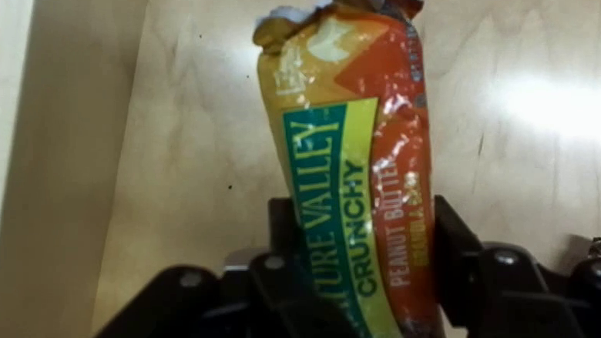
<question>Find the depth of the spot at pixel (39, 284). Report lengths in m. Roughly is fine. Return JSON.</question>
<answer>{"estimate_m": 0.21}</answer>
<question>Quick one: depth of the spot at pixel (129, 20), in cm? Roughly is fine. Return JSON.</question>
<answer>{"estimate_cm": 24}</answer>
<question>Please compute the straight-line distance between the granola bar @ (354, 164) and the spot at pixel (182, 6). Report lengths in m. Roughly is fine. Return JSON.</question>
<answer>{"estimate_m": 0.15}</answer>
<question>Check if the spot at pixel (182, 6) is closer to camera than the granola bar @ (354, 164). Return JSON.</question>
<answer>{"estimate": false}</answer>
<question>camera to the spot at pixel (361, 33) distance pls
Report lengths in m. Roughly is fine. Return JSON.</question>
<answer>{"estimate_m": 0.14}</answer>
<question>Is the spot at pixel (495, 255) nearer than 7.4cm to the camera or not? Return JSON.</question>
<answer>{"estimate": false}</answer>
